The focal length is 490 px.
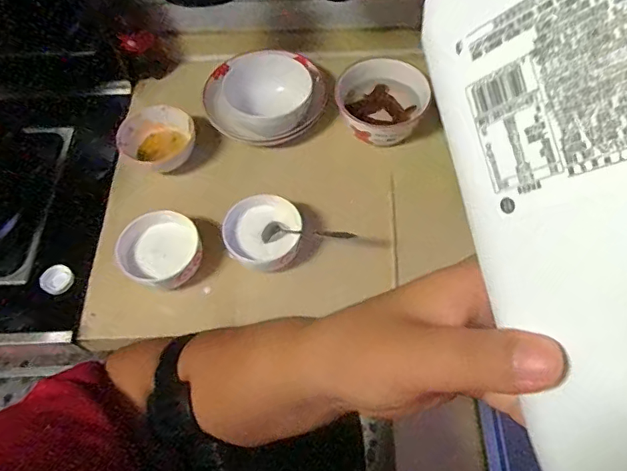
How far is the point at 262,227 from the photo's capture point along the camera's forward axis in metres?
0.687

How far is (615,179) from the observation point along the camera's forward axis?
136 mm

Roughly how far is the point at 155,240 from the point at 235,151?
0.643ft

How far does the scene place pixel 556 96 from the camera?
0.144 metres

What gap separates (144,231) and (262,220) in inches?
6.16

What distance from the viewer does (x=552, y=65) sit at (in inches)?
5.65

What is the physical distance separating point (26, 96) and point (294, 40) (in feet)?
1.475

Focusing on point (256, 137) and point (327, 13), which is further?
point (327, 13)

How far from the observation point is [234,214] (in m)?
0.689

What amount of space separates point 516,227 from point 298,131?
645mm

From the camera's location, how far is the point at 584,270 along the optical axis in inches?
5.94

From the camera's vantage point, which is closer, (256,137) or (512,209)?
(512,209)

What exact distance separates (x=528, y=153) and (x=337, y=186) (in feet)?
2.167

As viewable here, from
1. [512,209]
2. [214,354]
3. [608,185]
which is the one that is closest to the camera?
[608,185]

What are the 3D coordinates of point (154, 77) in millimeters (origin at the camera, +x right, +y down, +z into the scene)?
(-283, -282, 901)

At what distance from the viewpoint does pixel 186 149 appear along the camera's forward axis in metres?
0.754

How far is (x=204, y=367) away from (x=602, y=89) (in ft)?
0.823

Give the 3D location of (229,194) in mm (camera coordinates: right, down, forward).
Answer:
(-132, -65, 793)

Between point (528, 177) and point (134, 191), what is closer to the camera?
point (528, 177)

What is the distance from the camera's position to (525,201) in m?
0.159

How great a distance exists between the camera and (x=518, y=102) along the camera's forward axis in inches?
6.06

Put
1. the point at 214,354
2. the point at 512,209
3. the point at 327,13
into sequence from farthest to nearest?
the point at 327,13
the point at 214,354
the point at 512,209

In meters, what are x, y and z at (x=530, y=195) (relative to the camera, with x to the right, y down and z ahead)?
(0.071, -0.013, 0.157)
